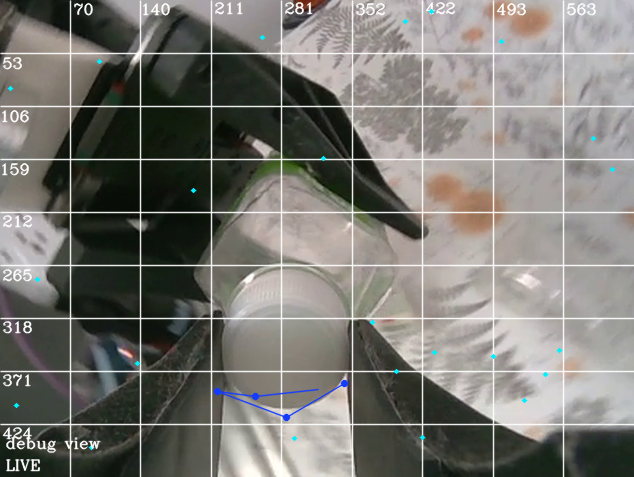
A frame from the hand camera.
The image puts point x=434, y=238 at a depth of 20.2 inches.
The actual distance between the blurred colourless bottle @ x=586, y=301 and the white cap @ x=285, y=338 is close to 14.5 inches.
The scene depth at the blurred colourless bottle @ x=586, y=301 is 17.3 inches.
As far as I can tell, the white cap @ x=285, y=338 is 5.4 inches from the camera.
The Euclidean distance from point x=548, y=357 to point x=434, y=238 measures 5.5 inches.
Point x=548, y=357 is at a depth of 16.9 inches.
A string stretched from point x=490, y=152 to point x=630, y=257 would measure 6.0 inches.
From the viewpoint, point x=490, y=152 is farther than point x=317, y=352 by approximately 15.5 inches.
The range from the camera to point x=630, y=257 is 17.4 inches.
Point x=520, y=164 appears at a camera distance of 20.3 inches.
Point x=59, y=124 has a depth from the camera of 7.6 inches.
